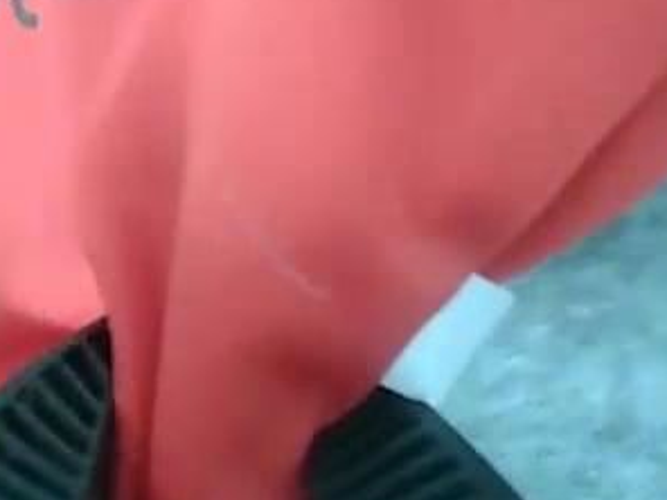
Please tell me the depth of the point at column 510, row 332 as seen from the camera. (Unit: cm)
=> Roughly 19 centimeters from the viewpoint.
Tell me the distance between the camera and the point at column 251, row 411. (Unit: cm)
=> Close to 11 centimeters.
the depth at the point at column 627, row 327? (Unit: cm)
=> Roughly 18 centimeters.
Distance, the point at column 251, row 411 to the point at column 627, row 327? (Unit: cm)
=> My estimate is 10 centimeters.
How far into the scene is the point at column 122, row 453, counting from the camera? (Unit: cm)
=> 11 centimeters.
how far the point at column 510, row 332 from the point at column 122, row 453
(Unit: cm)
=> Straight line: 9 centimeters.
